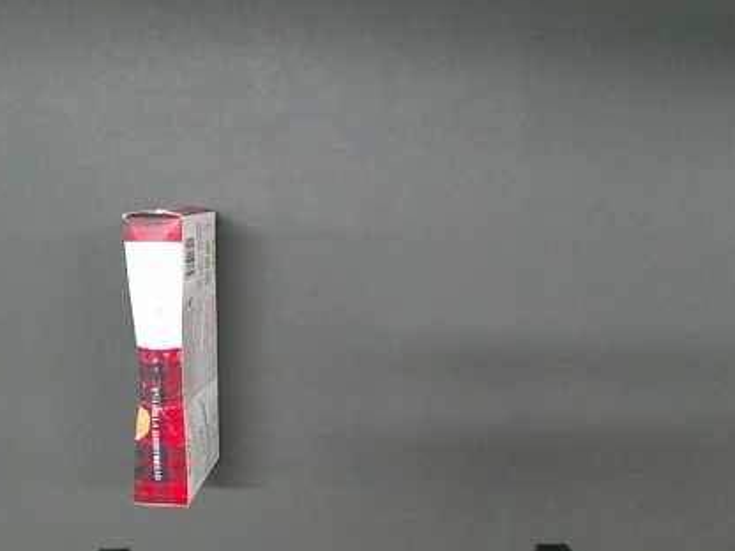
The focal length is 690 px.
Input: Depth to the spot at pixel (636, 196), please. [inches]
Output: 20.8 in
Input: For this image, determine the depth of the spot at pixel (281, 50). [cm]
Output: 51.7 cm
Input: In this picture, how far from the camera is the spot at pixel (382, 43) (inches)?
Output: 20.3 in
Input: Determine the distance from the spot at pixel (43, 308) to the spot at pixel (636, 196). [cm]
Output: 46.6 cm
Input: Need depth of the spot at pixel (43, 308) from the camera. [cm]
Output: 53.5 cm
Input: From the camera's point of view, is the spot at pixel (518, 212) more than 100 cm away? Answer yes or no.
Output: No
